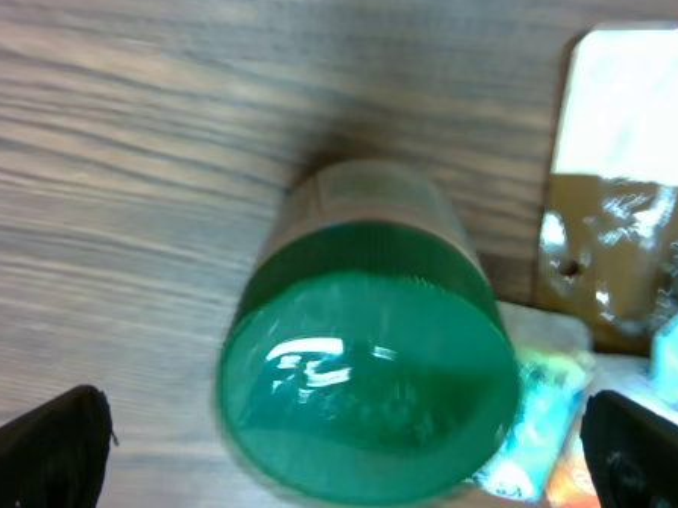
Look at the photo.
How far left or right should I steer the arm to line up with the green ribbed lid? In mm, please. Roughly is fine.
4 to the right
What advance is still needed to bring the fingertips level with the green ribbed lid? In mm, please. Roughly is fine.
8
